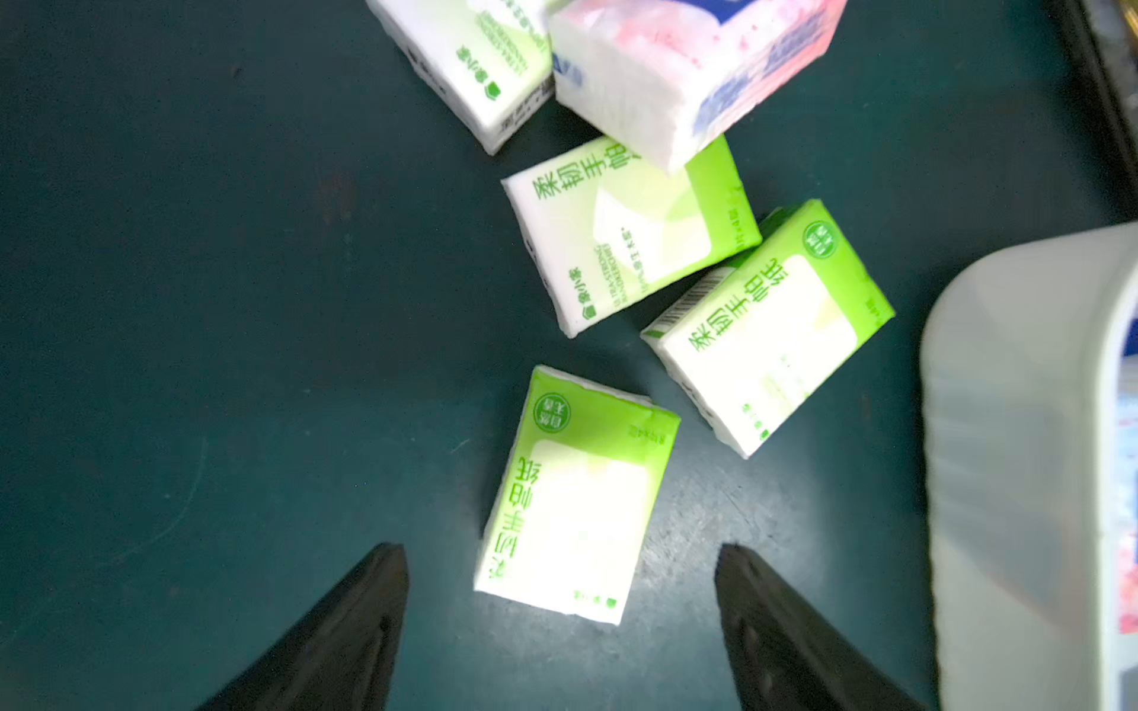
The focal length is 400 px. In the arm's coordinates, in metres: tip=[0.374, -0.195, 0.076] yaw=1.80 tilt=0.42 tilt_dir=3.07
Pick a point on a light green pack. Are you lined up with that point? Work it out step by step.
Light green pack: pixel (594, 440)
Where the gripper would land: (549, 500)
Error right in the picture ≈ 0.016 m
Error up in the picture ≈ 0.019 m
Picture right, in the arm's axes = (cos(yaw), sin(yaw)) = (cos(1.80), sin(1.80)) = (-0.227, 0.974)
Picture up, in the arm's axes = (-sin(yaw), cos(yaw)) = (-0.974, -0.227)
Move = error right · picture right + error up · picture up = 0.016 · (-0.227, 0.974) + 0.019 · (-0.974, -0.227) = (-0.022, 0.011) m
Target = tip + move = (0.374, -0.195) + (-0.022, 0.011) = (0.352, -0.184) m
Distance to move = √((-0.022)² + 0.011²) = 0.025 m
Lined up (within 0.02 m)? 0.025 ≥ 0.02, so no
